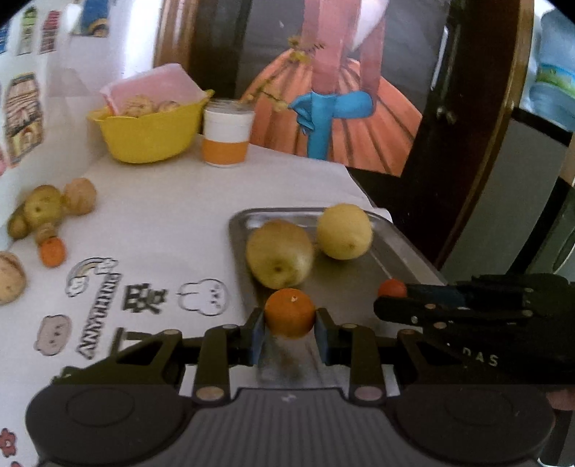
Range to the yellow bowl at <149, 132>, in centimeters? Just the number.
34.0
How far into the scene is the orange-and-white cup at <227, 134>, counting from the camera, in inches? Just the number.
15.8
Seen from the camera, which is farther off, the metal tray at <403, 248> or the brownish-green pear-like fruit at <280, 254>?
metal tray
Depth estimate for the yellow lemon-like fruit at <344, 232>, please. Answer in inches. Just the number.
9.7
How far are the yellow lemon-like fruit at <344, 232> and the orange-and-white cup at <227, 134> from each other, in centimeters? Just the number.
26.4
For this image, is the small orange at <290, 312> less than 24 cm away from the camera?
yep
